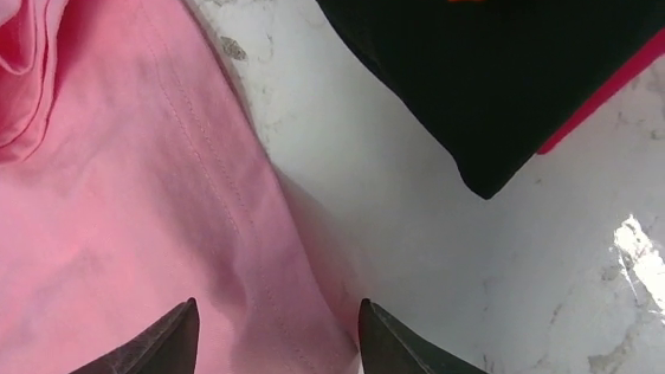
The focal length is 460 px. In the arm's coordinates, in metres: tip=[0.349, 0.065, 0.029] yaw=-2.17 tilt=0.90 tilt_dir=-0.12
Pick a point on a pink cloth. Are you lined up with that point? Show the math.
Pink cloth: pixel (92, 187)
Spot straight below the gripper: (297, 305)
Offset right in the picture ~ -0.096 m
Offset up in the picture ~ 0.042 m
Picture right, in the arm's axes = (cos(yaw), sin(yaw)) = (cos(-2.17), sin(-2.17)) = (-0.564, -0.826)
Picture up, in the arm's axes = (-sin(yaw), cos(yaw)) = (0.826, -0.564)
Move = offset right * picture right + offset up * picture up = -0.096 * (-0.564, -0.826) + 0.042 * (0.826, -0.564) = (0.089, 0.056) m
New position = tip + move = (0.349, 0.065) + (0.089, 0.056) = (0.438, 0.121) m
Length of the move = sqrt(0.089**2 + 0.056**2) = 0.105 m
Lined up (within 0.02 m)? 0.105 >= 0.02, so no
